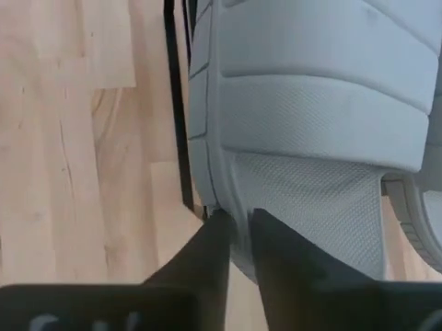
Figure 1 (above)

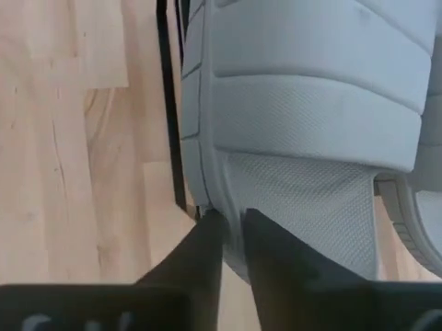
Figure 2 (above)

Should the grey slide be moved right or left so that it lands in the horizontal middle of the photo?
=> left
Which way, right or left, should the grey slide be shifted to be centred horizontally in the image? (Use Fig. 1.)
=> left
